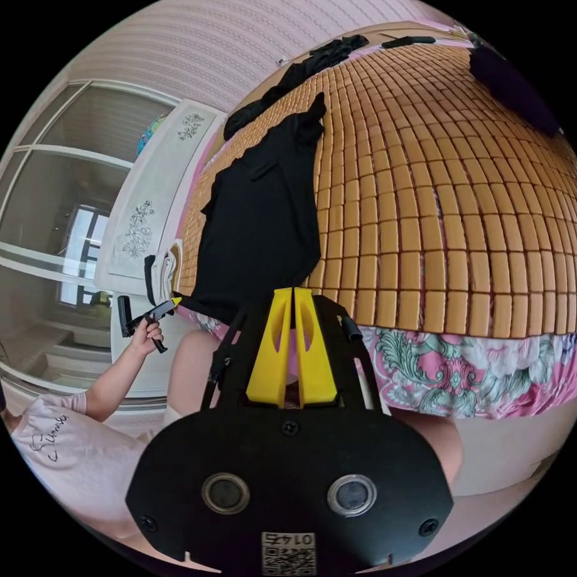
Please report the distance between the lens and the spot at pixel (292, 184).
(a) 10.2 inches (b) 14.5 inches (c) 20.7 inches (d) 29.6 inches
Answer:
a
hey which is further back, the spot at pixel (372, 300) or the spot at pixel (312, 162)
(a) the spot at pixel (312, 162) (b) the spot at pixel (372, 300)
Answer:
a
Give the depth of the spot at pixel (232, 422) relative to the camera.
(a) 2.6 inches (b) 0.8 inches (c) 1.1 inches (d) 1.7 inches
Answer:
d
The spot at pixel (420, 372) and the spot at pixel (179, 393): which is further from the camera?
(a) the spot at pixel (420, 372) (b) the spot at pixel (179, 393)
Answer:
b
